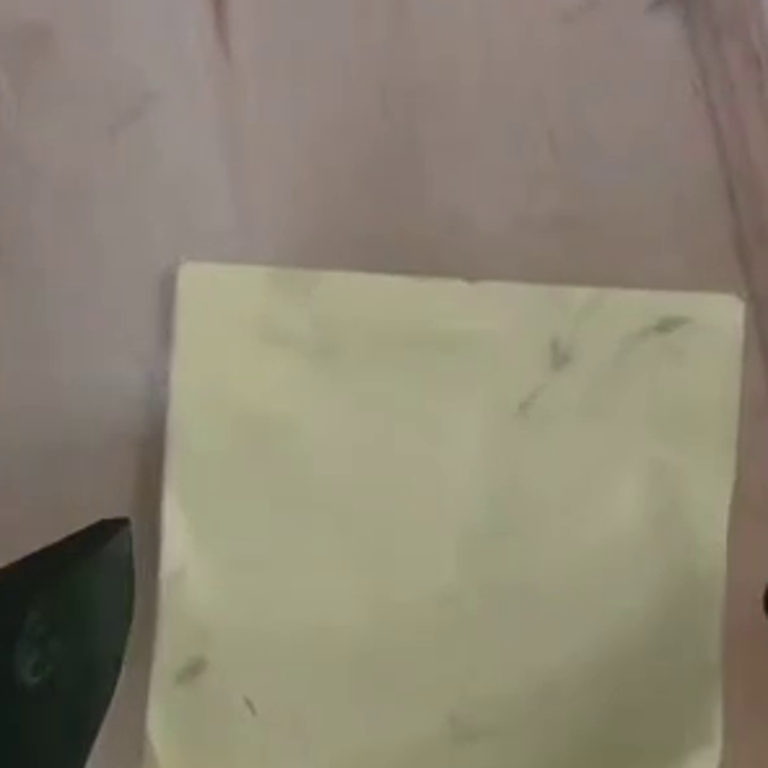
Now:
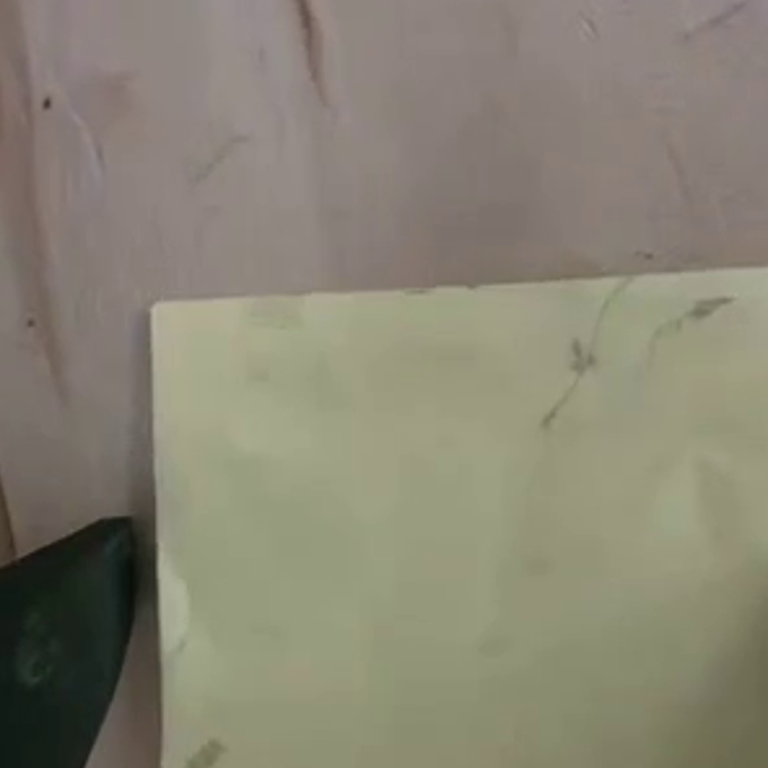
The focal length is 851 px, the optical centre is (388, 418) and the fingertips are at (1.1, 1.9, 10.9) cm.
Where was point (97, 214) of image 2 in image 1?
[18, 170]
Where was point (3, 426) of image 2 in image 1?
out of view
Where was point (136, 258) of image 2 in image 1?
[54, 207]
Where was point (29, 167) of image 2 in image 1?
out of view
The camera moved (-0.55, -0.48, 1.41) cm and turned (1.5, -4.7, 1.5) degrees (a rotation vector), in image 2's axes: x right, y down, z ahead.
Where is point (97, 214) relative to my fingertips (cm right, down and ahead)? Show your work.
Same point in image 1: (18, 170)
Lens distortion: small
With the camera's turn undone = (18, 170) rotated by (-1.5, 4.7, -1.5) degrees = (95, 210)
Disparity in y = 210 - 214 = -4 px, too small to triangulate
Depth ~ 8.9 cm
Right of the camera = (x - centre x) * depth / focal length = (97 - 388) * 8.9 / 851 = -3.0 cm
Down from the camera = (y - centre y) * depth / focal length = (214 - 418) * 8.9 / 851 = -2.1 cm
Offset = (right, down, depth) - fingertips = (-3.0, -2.1, 8.9) - (1.1, 1.9, 10.9) = (-4.1, -4.0, -2.0) cm
Between the fingers? no
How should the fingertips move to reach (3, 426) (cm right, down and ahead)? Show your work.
Same point in image 1: out of view, so can't triangulate
Depth ~ 9.1 cm
Right of the camera = (x - centre x) * depth / focal length = (3 - 388) * 9.1 / 851 = -4.1 cm
Down from the camera = (y - centre y) * depth / focal length = (426 - 418) * 9.1 / 851 = 0.1 cm
Offset = (right, down, depth) - fingertips = (-4.1, 0.1, 9.1) - (1.1, 1.9, 10.9) = (-5.2, -1.8, -1.8) cm
Between the fingers? no
